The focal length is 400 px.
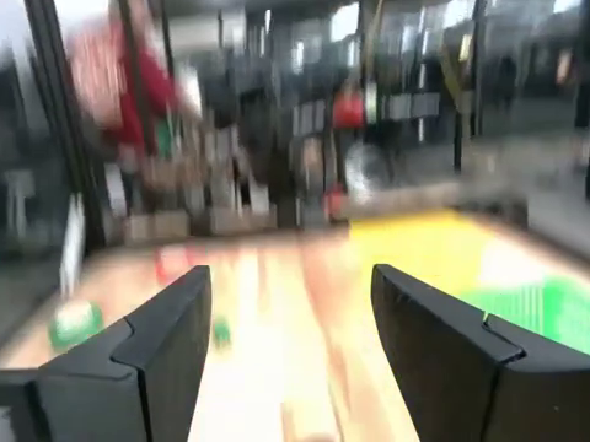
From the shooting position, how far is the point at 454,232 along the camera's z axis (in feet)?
2.041

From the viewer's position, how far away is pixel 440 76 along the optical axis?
159.56 inches

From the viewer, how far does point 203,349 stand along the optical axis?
0.306 feet

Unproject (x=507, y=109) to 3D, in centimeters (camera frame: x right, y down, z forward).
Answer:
(212.1, -112.1, 419.2)

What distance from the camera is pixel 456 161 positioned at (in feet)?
14.131

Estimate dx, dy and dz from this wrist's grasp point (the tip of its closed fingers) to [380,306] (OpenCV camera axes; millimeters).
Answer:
(22, 6, 4)

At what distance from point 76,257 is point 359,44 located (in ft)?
12.128

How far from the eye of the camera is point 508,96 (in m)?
4.151

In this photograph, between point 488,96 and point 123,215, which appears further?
point 488,96

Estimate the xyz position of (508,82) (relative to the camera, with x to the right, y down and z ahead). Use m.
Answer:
(2.094, -1.367, 4.110)

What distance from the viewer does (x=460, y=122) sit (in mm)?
4209

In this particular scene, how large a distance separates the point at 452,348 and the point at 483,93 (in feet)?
15.235

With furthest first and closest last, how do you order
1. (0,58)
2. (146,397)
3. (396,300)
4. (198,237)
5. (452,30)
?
(452,30) → (0,58) → (198,237) → (396,300) → (146,397)

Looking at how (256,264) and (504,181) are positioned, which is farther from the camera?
(504,181)

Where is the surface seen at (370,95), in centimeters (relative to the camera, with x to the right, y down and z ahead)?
(72.4, -122.5, 395.5)

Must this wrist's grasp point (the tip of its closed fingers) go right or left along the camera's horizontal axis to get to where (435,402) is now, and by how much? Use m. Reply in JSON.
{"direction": "right", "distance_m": 0.027}

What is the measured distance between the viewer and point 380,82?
3953 mm

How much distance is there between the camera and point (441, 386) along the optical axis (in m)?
0.082

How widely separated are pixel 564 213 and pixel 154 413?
12.014 feet

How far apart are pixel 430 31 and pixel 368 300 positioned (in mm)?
4084

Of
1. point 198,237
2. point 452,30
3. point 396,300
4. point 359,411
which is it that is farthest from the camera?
point 452,30

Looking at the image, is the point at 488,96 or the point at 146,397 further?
the point at 488,96

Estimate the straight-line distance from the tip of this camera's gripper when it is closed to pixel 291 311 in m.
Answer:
0.402

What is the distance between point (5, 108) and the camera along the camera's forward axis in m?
2.922

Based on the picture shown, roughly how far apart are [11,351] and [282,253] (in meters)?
0.404

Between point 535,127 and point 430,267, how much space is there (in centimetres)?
443.5

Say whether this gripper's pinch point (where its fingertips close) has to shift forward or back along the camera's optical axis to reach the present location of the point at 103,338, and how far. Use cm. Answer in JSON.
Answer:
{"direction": "back", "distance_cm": 4.5}
